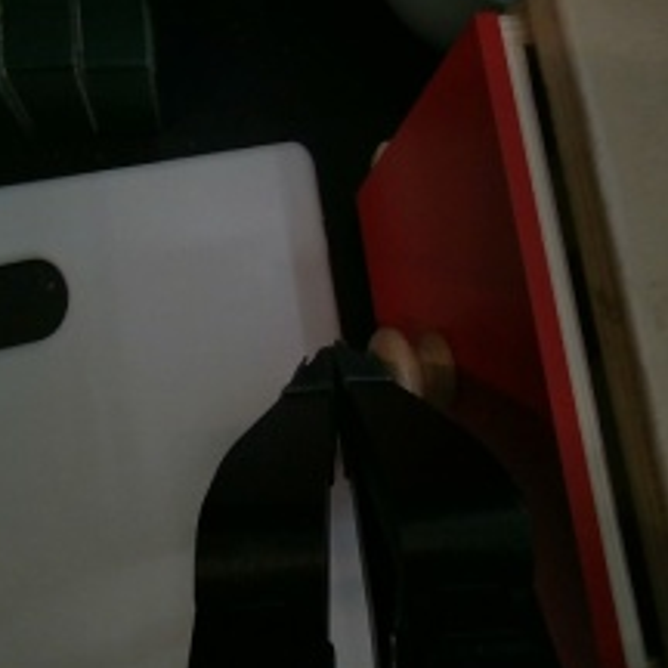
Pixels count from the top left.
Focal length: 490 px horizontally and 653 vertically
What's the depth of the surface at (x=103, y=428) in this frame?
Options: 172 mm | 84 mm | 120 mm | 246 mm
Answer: 172 mm
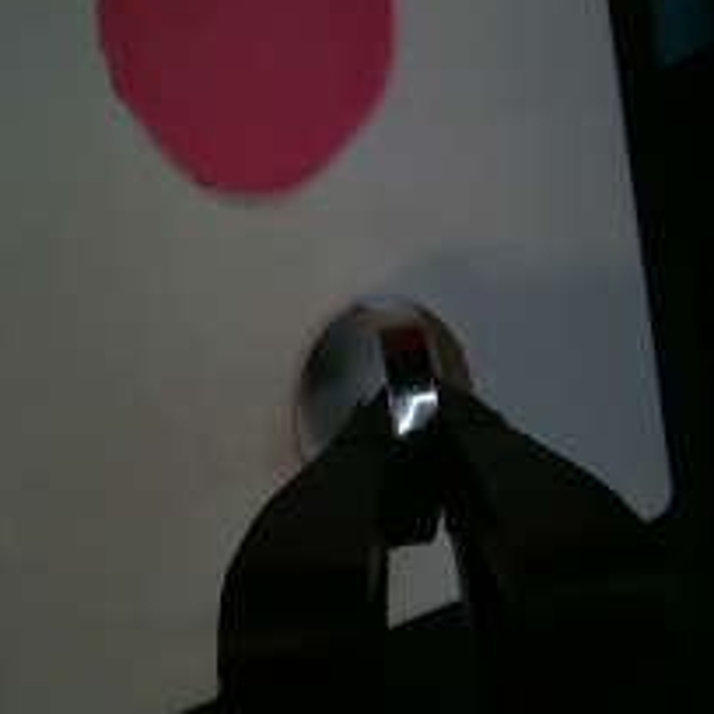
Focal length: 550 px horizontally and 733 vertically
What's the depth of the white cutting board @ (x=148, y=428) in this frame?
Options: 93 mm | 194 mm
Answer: 194 mm
